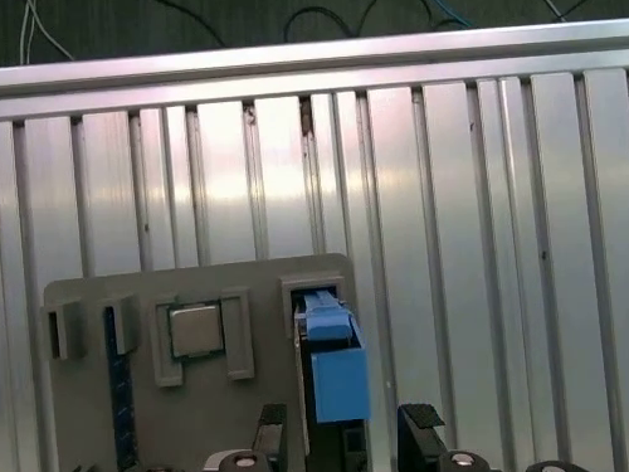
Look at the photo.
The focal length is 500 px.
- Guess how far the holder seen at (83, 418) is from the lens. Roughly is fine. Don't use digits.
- three hundred thirty-one millimetres
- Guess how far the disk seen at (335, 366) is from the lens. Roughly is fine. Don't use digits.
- one hundred eighty-seven millimetres
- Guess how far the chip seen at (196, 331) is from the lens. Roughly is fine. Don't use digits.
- three hundred twenty-six millimetres
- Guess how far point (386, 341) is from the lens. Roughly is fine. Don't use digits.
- three hundred fifty-two millimetres
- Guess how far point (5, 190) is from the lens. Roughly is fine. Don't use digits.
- three hundred forty-one millimetres
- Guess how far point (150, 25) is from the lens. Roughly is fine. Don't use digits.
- one thousand one hundred seventy-five millimetres
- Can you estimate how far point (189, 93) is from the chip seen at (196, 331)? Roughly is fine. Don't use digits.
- one hundred sixty-four millimetres
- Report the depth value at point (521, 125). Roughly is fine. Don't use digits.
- three hundred fifty-eight millimetres
